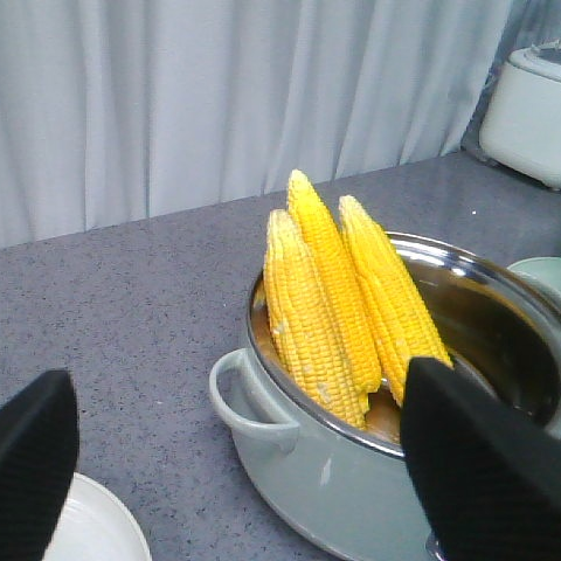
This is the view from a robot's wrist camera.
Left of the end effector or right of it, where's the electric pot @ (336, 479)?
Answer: right
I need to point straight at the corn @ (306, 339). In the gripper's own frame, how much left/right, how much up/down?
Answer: right: 50 millimetres / down: 126 millimetres
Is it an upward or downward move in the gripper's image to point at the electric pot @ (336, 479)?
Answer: down
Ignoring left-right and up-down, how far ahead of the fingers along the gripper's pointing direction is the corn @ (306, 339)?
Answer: 245 millimetres
